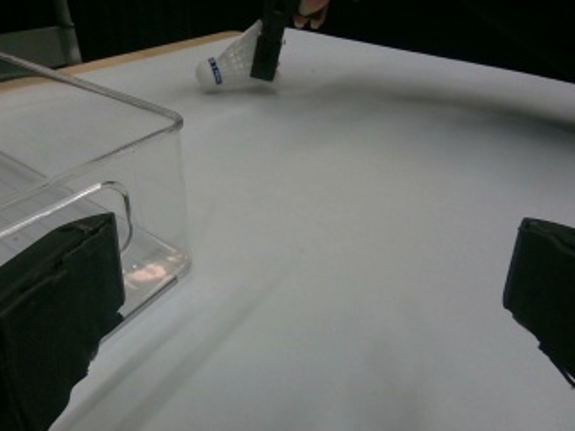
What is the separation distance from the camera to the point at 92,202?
0.13 m

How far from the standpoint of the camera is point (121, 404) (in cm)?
13.8

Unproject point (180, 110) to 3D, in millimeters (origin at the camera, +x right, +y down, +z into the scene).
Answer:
(-100, -98, 358)

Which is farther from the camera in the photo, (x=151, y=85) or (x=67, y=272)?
(x=151, y=85)

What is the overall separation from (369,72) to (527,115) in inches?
7.17

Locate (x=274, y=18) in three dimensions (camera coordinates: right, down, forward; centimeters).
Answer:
(-1.2, -16.9, 33.2)

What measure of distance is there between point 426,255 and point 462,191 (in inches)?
3.32

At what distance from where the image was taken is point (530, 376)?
0.16m

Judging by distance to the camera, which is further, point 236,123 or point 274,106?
point 274,106

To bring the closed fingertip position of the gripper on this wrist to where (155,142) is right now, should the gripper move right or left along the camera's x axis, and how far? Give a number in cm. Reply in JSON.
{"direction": "left", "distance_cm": 5.6}

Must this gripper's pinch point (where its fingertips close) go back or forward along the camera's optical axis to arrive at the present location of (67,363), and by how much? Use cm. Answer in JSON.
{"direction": "back", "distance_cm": 4.6}

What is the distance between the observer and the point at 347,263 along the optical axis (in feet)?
0.68

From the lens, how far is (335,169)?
28.7 cm

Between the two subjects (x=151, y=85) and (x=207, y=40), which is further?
(x=207, y=40)

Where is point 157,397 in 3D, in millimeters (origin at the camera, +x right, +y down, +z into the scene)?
(-48, 67, 141)

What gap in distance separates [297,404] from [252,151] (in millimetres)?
199

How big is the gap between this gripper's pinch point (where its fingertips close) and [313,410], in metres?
0.07

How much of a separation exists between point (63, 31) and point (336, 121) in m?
1.02

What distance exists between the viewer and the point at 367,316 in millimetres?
181

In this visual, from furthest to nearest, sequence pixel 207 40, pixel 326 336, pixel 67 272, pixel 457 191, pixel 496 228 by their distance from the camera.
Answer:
pixel 207 40 > pixel 457 191 > pixel 496 228 > pixel 326 336 > pixel 67 272

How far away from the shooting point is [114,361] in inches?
5.95

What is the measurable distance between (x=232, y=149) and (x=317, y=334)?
17.6cm

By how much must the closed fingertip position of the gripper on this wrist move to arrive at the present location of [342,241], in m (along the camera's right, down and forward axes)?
(0.024, 0.008, 0.110)

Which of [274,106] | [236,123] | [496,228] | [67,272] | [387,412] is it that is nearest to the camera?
[67,272]

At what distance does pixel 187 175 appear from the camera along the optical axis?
0.874ft

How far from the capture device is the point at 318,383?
0.500 feet
